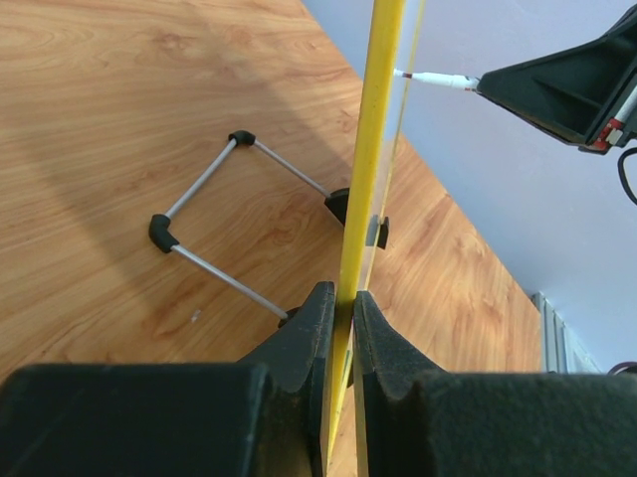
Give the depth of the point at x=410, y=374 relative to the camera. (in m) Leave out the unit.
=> 0.076
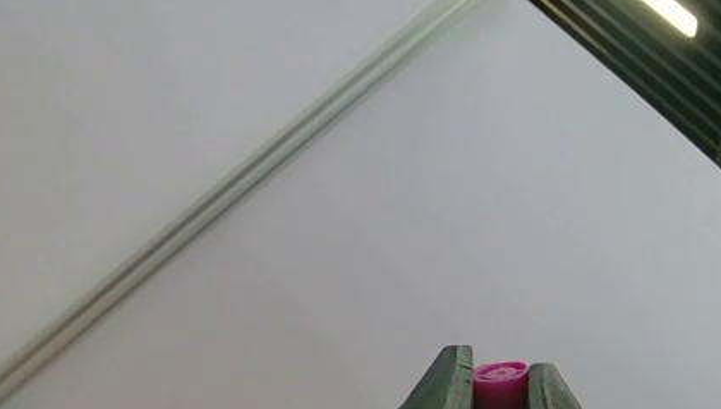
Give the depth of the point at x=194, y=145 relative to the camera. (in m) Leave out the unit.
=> 0.976
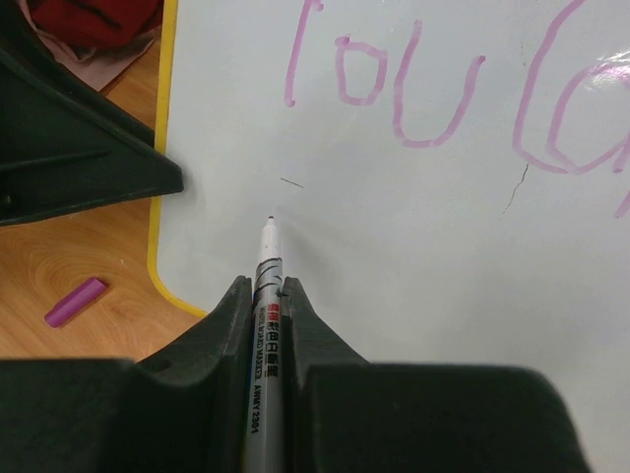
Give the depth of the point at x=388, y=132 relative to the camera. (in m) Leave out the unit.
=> 0.169
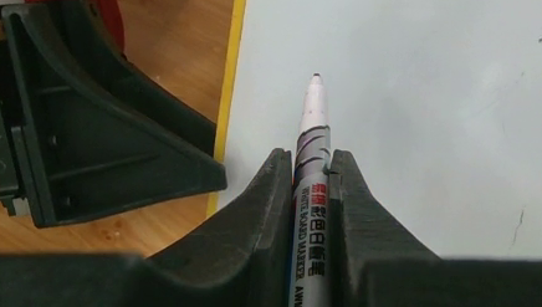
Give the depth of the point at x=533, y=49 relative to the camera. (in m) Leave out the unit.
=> 0.201
